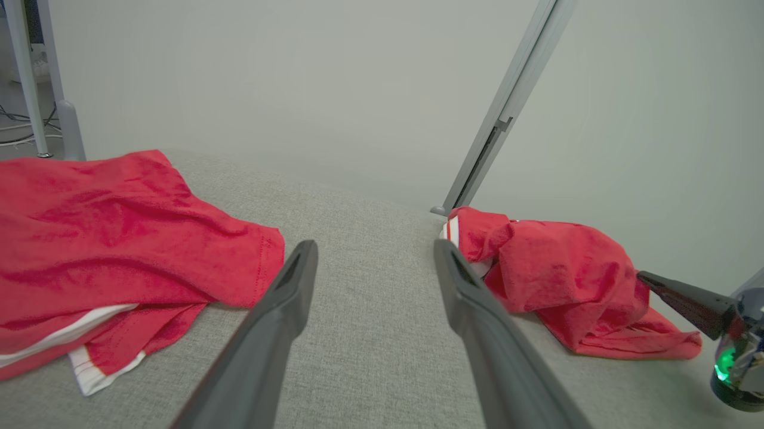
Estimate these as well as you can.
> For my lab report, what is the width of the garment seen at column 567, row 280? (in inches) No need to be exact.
Approximately 4 in.
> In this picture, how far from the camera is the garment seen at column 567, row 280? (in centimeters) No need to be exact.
It's roughly 25 cm from the lens.
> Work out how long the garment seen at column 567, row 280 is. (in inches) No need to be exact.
I'd guess 12 in.
